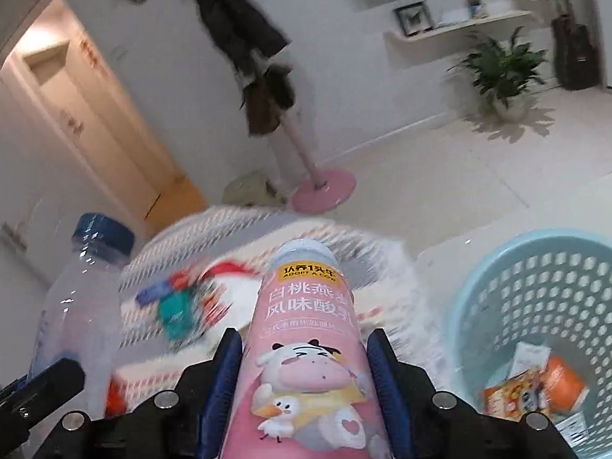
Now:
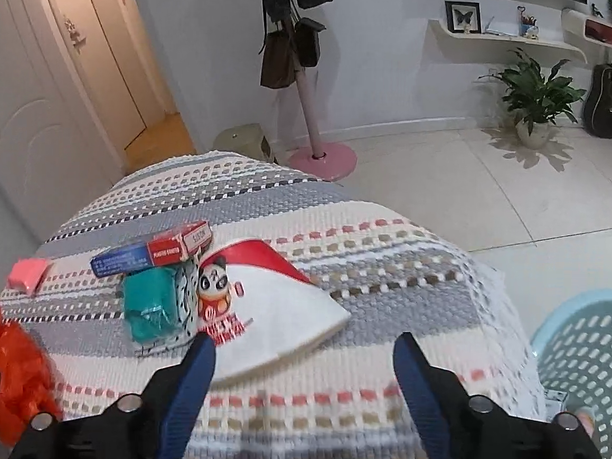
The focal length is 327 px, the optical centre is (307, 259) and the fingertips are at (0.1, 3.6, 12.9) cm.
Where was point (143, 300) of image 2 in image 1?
[171, 312]
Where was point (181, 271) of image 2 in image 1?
[192, 292]
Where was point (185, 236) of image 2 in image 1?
[191, 269]
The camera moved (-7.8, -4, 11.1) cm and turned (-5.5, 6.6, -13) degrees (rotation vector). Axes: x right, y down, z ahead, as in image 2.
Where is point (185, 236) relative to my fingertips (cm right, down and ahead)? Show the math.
Same point in image 1: (191, 269)
Lens distortion: too large to triangulate
Depth by eye ≈ 21.8 cm
Right of the camera ≈ -8.6 cm
Down from the camera ≈ -1.6 cm
From the fingertips = (right, down, depth) - fingertips = (-8.6, -1.6, 21.8) - (0.1, 3.6, 12.9) = (-8.7, -5.2, 8.9) cm
Would the fingertips close on that exact spot? no
